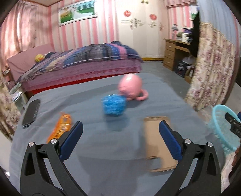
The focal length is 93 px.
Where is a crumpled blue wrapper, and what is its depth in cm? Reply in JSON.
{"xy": [113, 106], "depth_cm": 24.1}
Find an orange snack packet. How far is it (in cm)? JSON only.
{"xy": [60, 128], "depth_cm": 21.5}
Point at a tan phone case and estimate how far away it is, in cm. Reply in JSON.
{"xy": [158, 141], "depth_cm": 18.6}
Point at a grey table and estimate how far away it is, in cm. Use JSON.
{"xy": [96, 162], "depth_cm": 15.4}
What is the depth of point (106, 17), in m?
2.11
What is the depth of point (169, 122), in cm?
22.4
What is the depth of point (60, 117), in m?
0.25
